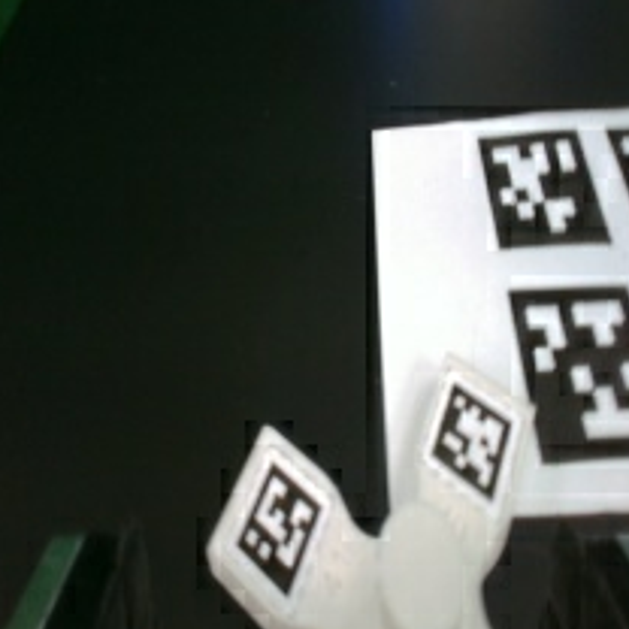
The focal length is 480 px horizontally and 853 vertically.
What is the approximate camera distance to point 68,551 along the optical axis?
0.075 meters

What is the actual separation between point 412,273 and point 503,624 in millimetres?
89

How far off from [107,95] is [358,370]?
0.192 m

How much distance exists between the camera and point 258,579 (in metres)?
0.144

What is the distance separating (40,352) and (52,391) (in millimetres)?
16

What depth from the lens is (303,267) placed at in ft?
0.699

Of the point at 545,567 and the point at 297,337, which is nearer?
the point at 545,567

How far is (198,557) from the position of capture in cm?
16.1

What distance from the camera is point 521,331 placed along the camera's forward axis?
0.187 meters

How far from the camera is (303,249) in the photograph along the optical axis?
0.714ft

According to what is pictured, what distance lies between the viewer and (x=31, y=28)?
0.330 meters

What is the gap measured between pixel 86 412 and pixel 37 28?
0.213 m

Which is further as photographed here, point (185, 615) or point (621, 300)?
point (621, 300)

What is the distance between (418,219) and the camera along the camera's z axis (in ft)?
0.717

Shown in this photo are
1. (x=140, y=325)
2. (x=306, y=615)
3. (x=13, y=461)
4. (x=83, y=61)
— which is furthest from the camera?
(x=83, y=61)

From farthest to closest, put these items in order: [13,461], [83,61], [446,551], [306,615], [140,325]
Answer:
[83,61]
[140,325]
[13,461]
[306,615]
[446,551]

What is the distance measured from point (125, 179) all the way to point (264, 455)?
5.47 inches

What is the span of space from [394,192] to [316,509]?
4.34 inches

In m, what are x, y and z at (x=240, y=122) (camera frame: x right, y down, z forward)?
(-0.041, -0.060, 0.264)

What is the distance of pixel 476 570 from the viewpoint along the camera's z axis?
0.138 meters

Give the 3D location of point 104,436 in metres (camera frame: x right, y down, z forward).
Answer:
(-0.081, 0.026, 0.185)

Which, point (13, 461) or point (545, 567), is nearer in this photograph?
point (545, 567)

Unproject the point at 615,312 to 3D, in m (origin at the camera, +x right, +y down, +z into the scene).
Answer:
(0.118, 0.000, 0.186)
